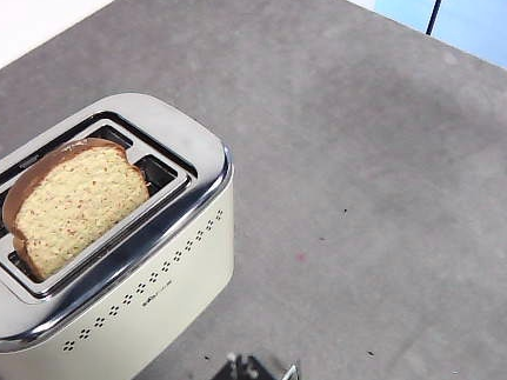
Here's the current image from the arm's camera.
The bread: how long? around 10.1 cm
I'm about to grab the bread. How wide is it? around 6.8 cm
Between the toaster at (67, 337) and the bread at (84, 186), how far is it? around 10.8 cm
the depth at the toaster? around 37.6 cm
